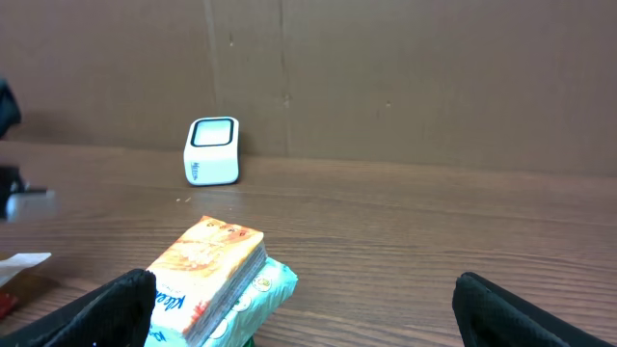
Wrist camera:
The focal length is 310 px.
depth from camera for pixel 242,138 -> About 25.9 inches
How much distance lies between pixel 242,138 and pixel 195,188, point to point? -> About 6.6 inches
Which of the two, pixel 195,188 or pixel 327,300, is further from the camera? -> Pixel 195,188
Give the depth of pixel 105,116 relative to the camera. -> About 27.9 inches
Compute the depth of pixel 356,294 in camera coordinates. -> About 12.8 inches
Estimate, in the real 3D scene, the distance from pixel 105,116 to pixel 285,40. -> About 18.1 inches
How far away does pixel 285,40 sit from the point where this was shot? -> About 22.0 inches
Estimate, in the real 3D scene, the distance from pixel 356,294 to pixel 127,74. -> About 25.0 inches
